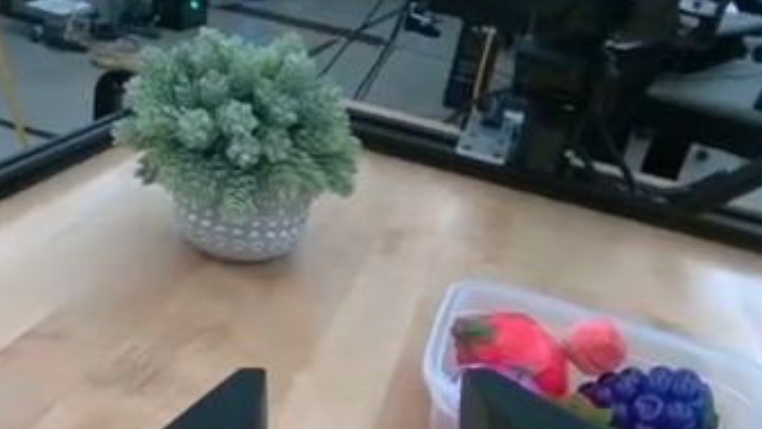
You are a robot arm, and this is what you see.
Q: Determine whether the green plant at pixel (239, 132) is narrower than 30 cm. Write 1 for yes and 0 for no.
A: 1
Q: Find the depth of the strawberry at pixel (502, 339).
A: 36.7 cm
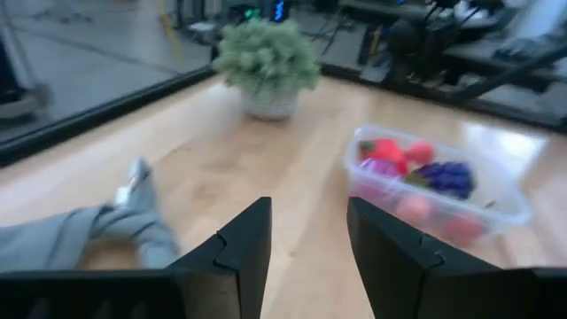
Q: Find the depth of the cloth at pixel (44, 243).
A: 19.4 cm
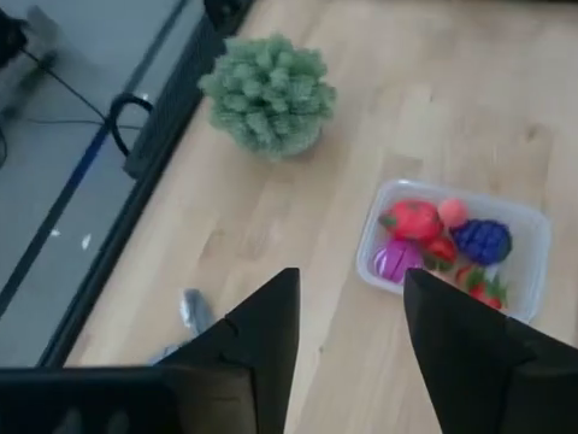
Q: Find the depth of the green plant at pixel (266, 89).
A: 41.2 cm
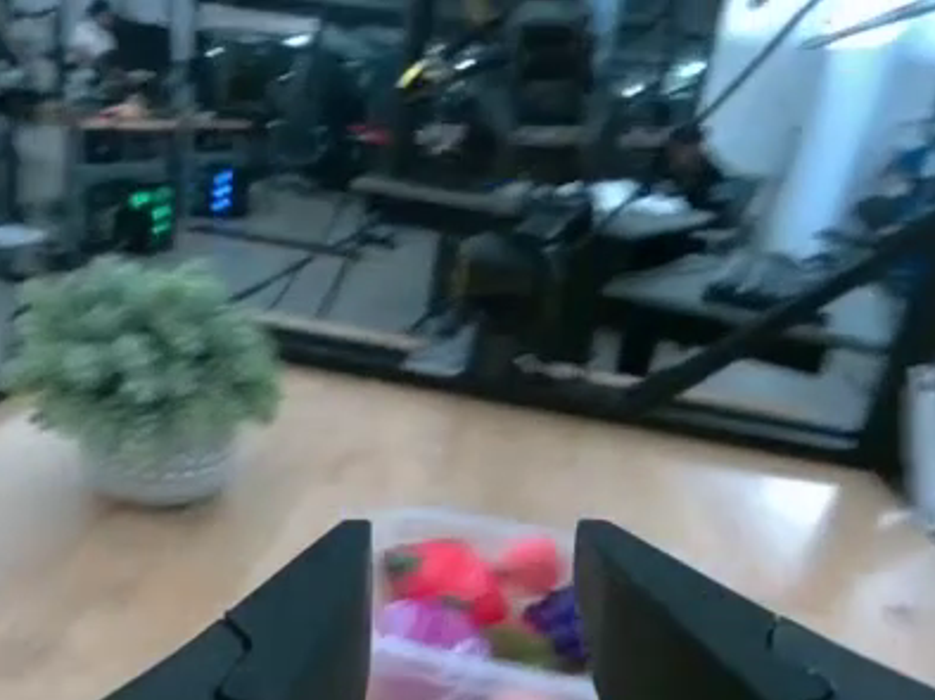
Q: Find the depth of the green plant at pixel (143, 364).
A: 39.8 cm
